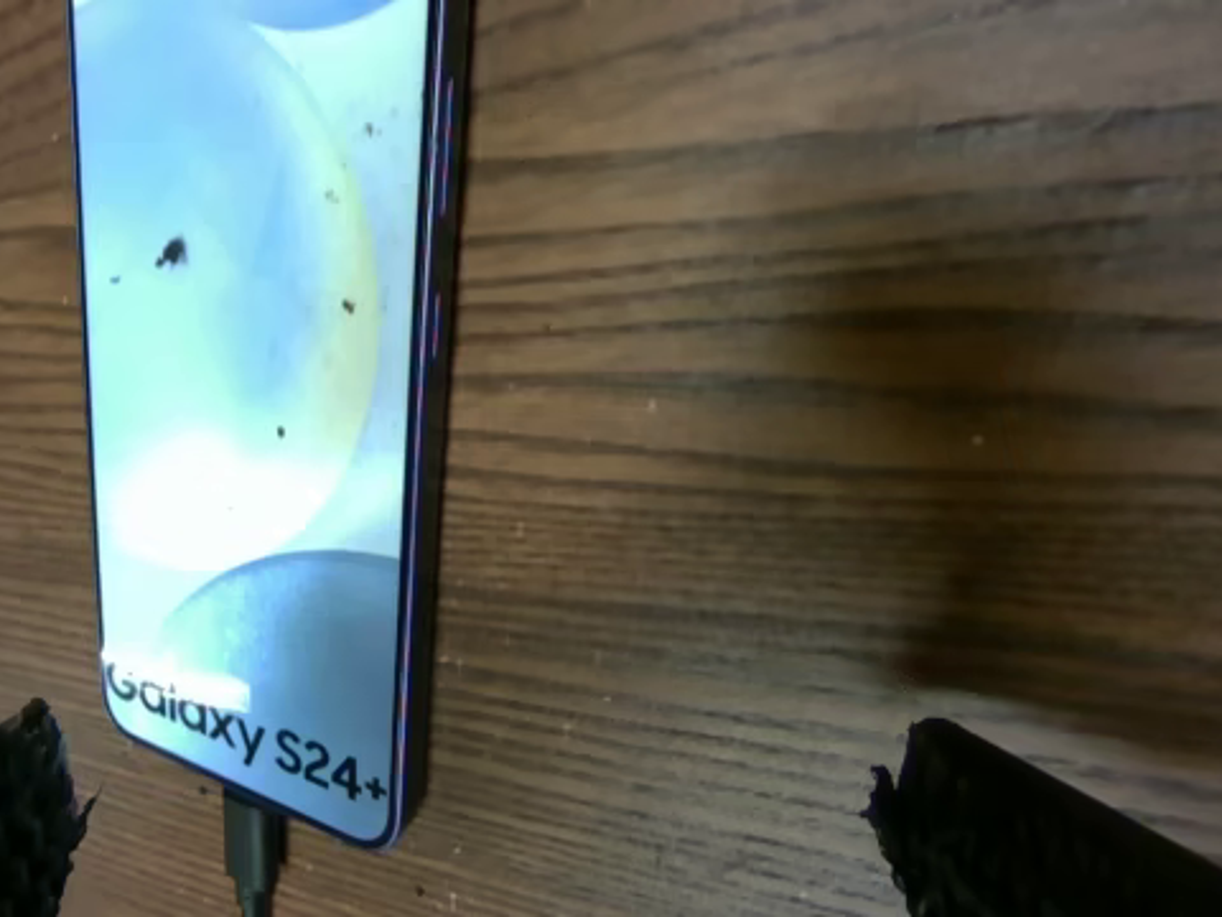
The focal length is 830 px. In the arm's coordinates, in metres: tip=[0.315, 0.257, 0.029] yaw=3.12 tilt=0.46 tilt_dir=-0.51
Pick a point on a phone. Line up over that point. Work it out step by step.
Phone: pixel (268, 110)
Where the gripper would land: (601, 631)
Offset right in the image ≈ -0.052 m
Offset up in the image ≈ 0.079 m
Image right, in the arm's axes = (cos(yaw), sin(yaw)) = (cos(3.12), sin(3.12)) = (-1.000, 0.022)
Image up, in the arm's axes = (-sin(yaw), cos(yaw)) = (-0.022, -1.000)
Move = offset right × image right + offset up × image up = -0.052 × (-1.000, 0.022) + 0.079 × (-0.022, -1.000) = (0.050, -0.080) m
New position = tip + move = (0.315, 0.257) + (0.050, -0.080) = (0.365, 0.177) m
Length of the move = √(0.050² + (-0.080)²) = 0.094 m
Lined up to begin with (within 0.02 m)? 0.094 ≥ 0.02, so no
